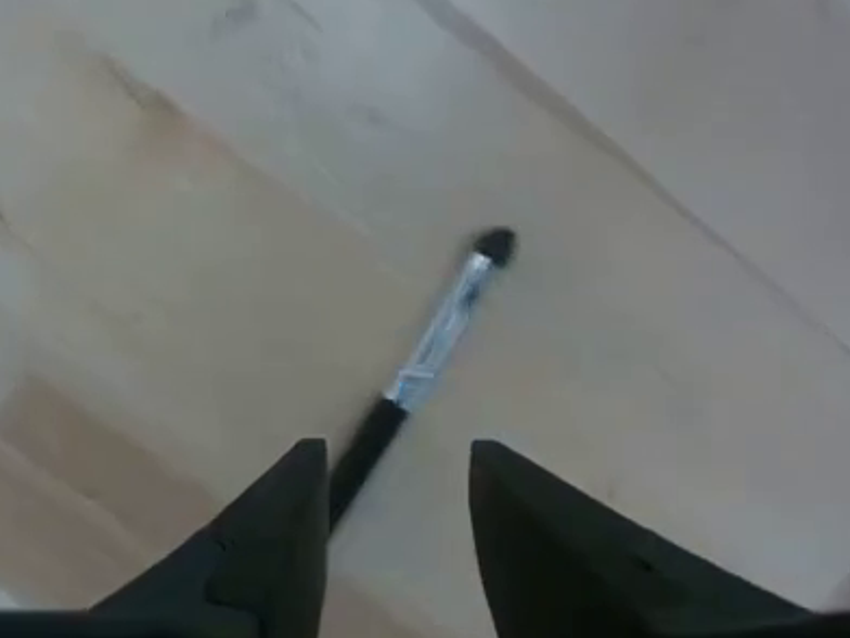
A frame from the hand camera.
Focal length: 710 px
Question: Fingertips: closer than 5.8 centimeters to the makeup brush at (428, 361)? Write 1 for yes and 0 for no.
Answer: 1

